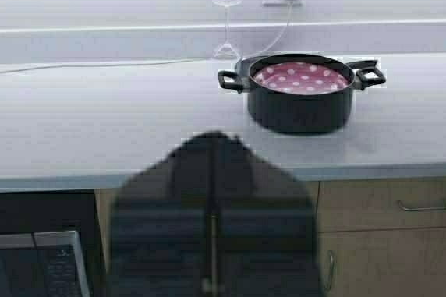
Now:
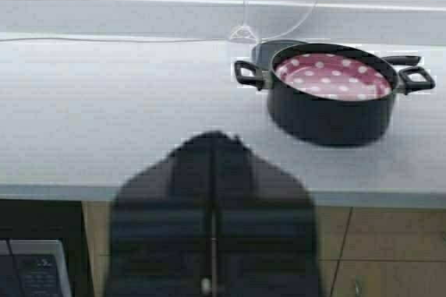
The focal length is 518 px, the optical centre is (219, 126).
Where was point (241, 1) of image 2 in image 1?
[223, 24]
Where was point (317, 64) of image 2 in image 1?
[289, 71]
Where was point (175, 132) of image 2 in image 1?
[171, 132]
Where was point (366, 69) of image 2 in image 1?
[329, 73]
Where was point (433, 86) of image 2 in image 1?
[383, 81]
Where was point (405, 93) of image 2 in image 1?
[361, 88]
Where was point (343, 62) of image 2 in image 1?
[310, 68]
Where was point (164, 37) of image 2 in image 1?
[158, 59]
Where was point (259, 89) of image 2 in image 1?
[239, 92]
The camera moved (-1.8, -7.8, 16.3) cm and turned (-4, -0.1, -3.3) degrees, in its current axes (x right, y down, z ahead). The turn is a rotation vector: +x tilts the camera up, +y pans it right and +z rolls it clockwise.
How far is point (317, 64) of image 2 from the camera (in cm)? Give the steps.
Match in image 1: (289, 71)
Lens distortion: small
Corrected for the turn = (289, 71) rotated by (4, 0.1, 3.3) degrees = (295, 38)
Disparity in y = 38 - 64 = -26 px
Pixels from centre = 38 - 126 = -88 px
Depth = (focal length * move down - pixels from centre * move ahead) / disparity = (518 * (-7.8) - (-88) * 16.3) / (-26) = (-4040.4 - (-1434.4)) / (-26) = -2606 / (-26) = 100.2 cm
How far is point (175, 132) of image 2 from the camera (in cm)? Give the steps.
Match in image 1: (171, 132)
Lens distortion: small
Corrected for the turn = (171, 132) rotated by (4, 0.1, 3.3) degrees = (173, 93)
Disparity in y = 93 - 132 = -39 px
Pixels from centre = 93 - 126 = -33 px
Depth = (focal length * move down - pixels from centre * move ahead) / disparity = (518 * (-7.8) - (-33) * 16.3) / (-39) = (-4040.4 - (-537.9)) / (-39) = -3502.5 / (-39) = 89.8 cm
